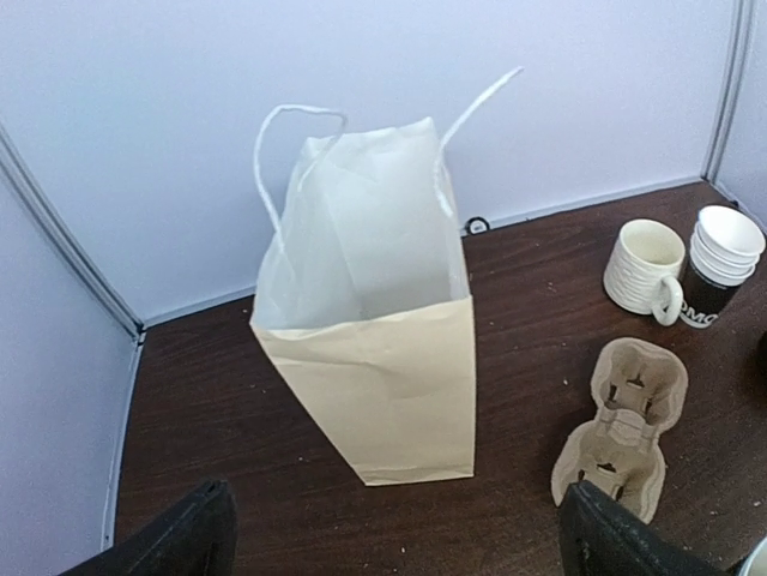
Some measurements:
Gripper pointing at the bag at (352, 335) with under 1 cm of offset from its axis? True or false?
False
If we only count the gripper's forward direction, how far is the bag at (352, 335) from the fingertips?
Roughly 99 mm
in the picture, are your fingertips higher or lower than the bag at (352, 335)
Lower
